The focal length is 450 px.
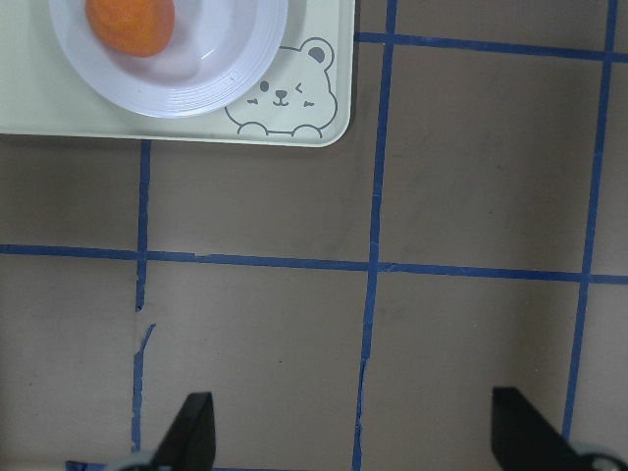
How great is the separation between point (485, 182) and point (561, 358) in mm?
220

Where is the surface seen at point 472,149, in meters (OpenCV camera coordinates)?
(0.162, -0.088, 0.482)

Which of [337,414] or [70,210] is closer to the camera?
[70,210]

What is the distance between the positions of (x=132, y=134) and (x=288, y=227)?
0.18 metres

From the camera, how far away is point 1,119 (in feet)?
1.48

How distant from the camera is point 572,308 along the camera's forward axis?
505 millimetres

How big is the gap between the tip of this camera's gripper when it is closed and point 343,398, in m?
0.36

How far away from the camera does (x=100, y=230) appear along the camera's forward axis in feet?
1.52

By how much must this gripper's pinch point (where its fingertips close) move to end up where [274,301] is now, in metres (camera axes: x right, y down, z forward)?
(-0.059, 0.014, 0.323)

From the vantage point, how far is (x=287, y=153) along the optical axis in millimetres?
470

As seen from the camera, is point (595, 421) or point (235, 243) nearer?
point (235, 243)

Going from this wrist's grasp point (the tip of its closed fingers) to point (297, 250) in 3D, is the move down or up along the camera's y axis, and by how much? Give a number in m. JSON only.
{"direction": "up", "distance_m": 0.041}

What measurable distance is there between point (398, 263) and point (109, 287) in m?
0.30

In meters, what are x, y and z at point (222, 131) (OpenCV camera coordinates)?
(-0.099, -0.102, 0.462)

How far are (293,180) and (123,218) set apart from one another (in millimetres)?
179

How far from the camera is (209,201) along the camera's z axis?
467mm

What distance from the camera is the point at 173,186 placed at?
0.46 metres

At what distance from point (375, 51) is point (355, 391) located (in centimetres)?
36.4

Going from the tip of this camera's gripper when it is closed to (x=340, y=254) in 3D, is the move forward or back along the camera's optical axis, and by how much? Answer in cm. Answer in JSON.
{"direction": "forward", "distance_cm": 32.5}

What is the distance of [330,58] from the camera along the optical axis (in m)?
0.46

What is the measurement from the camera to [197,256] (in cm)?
47.1

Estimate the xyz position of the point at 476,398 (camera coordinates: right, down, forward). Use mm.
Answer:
(176, 187, 509)

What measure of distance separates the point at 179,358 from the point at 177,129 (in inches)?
9.45

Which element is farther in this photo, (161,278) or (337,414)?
(337,414)

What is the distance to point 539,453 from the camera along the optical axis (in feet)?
0.38
